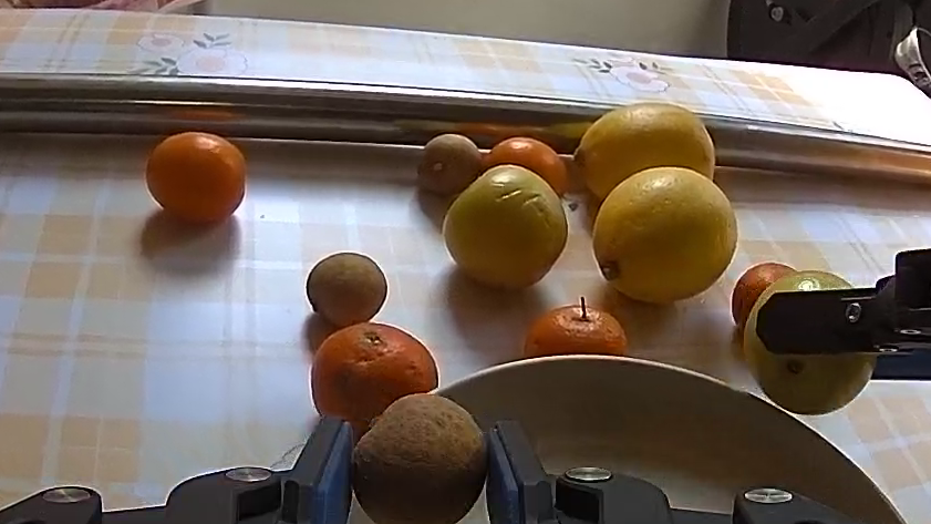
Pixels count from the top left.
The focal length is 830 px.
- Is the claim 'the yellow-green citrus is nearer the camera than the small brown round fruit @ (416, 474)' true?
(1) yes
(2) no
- 2
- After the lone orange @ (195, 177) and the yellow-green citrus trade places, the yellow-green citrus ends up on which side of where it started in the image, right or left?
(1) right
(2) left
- 2
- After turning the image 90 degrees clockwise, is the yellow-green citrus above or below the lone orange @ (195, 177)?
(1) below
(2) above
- 1
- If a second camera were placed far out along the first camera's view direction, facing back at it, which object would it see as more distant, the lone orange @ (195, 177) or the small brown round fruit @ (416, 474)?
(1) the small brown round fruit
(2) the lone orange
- 1
